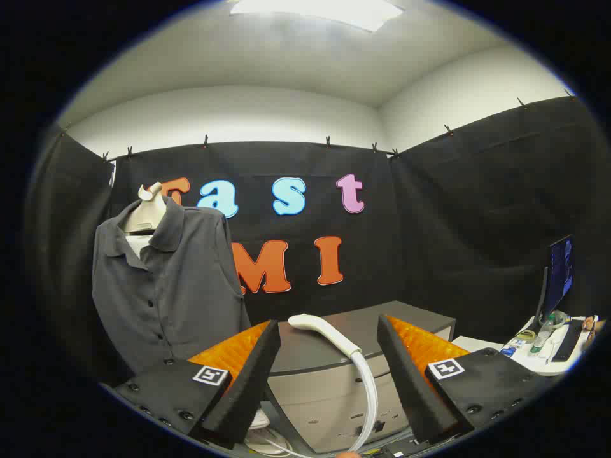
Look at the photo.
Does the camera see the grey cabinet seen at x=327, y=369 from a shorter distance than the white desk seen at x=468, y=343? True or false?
True

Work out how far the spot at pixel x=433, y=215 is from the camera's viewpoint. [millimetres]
Around 1126 millimetres

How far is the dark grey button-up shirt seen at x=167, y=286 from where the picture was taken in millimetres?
Around 376 millimetres

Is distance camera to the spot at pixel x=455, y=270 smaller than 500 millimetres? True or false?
False

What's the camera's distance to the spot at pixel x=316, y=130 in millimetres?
Around 1715 millimetres

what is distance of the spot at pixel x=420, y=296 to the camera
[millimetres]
Around 1179 millimetres

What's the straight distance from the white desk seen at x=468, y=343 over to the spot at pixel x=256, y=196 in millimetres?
Around 1417 millimetres

